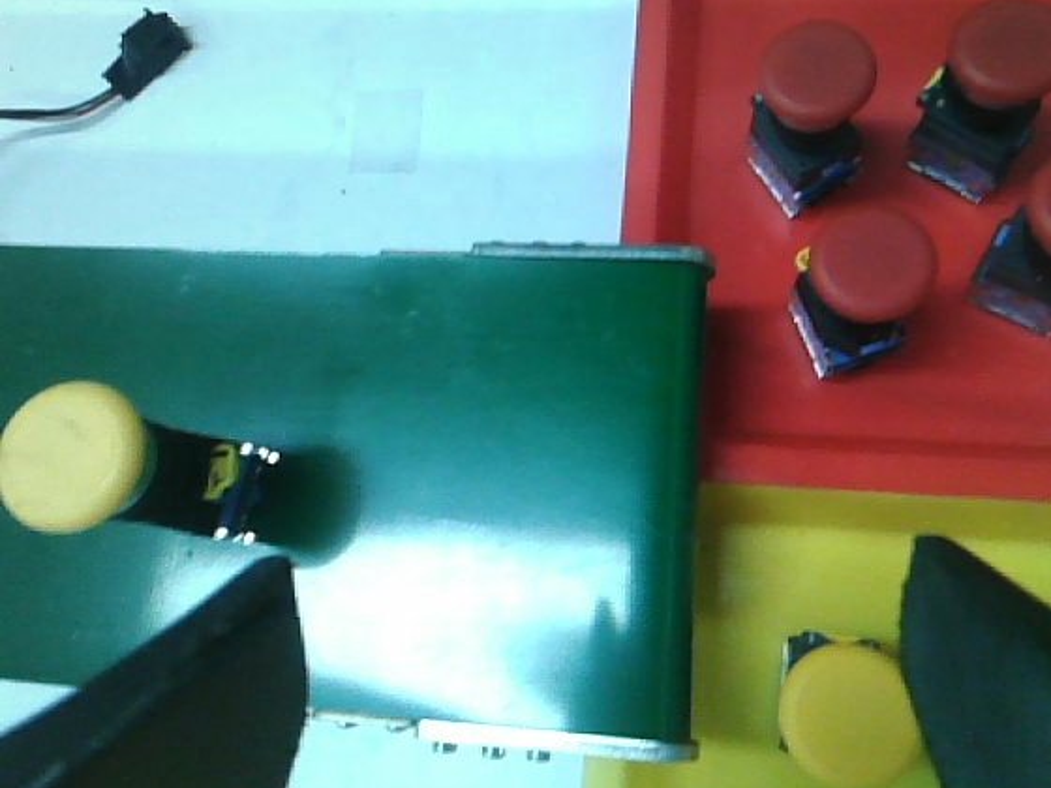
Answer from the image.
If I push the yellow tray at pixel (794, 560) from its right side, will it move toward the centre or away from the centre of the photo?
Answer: toward the centre
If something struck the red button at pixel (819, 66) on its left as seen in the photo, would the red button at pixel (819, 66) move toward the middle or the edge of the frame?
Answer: the edge
